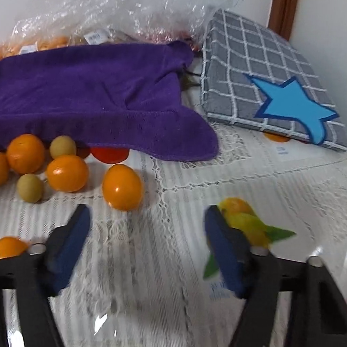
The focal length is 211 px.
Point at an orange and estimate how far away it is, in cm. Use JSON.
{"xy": [123, 186], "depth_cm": 15.0}
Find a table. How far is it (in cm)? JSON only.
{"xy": [262, 168], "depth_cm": 19.2}
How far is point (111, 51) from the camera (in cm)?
32.7
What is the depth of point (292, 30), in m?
0.411
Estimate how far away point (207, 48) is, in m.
0.323
